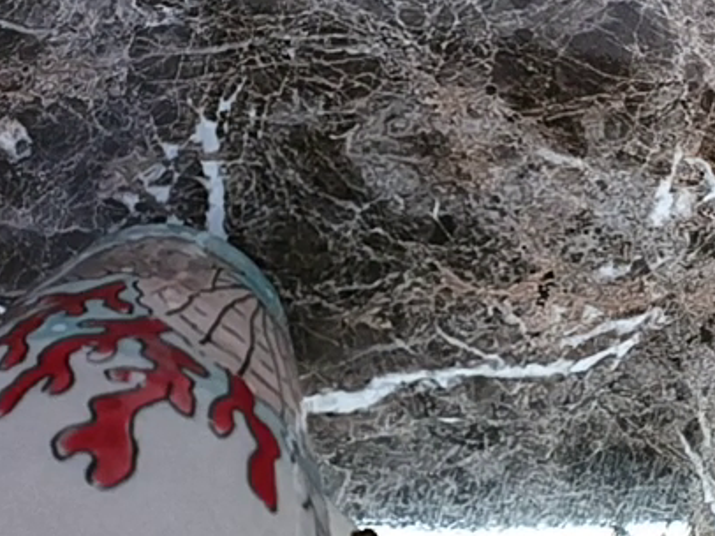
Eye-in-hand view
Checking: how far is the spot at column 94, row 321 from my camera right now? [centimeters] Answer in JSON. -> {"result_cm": 9.3}
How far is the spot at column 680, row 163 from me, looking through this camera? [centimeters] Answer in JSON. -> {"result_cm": 18.6}
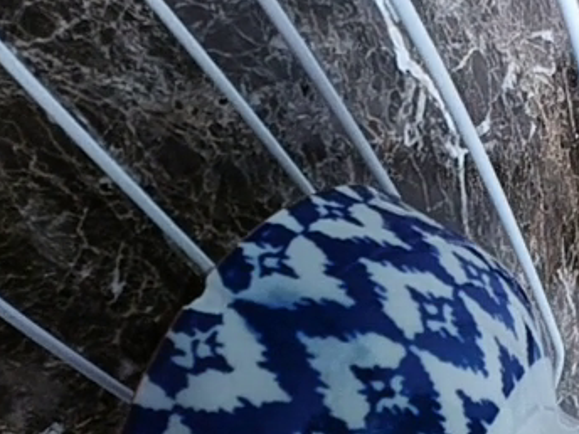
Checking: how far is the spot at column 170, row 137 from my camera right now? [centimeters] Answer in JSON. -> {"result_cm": 13.5}
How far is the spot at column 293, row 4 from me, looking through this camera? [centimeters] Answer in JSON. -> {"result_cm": 15.3}
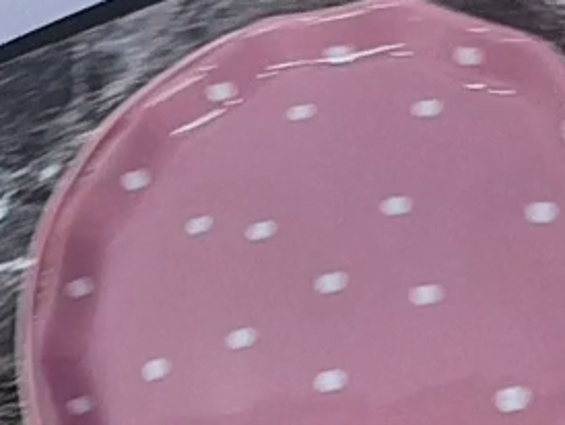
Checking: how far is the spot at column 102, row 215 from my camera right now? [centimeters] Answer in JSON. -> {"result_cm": 24.2}
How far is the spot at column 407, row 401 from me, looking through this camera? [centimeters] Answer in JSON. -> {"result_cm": 18.0}
